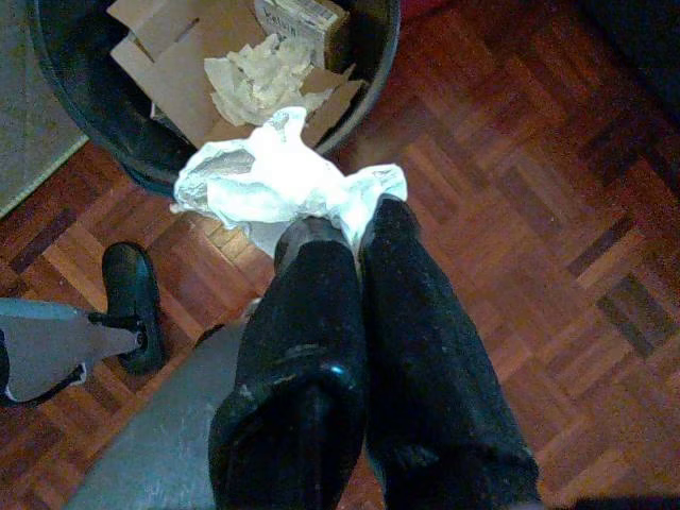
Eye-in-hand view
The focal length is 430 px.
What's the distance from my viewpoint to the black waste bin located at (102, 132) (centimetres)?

37.1 centimetres.

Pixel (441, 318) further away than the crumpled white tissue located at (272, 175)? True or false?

False.

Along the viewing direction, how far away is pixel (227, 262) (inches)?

24.7 inches.

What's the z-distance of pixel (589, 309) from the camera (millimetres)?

659 millimetres.

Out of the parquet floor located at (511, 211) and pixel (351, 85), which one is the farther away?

The parquet floor located at (511, 211).

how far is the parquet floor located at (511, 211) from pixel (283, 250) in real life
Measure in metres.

0.628 metres.

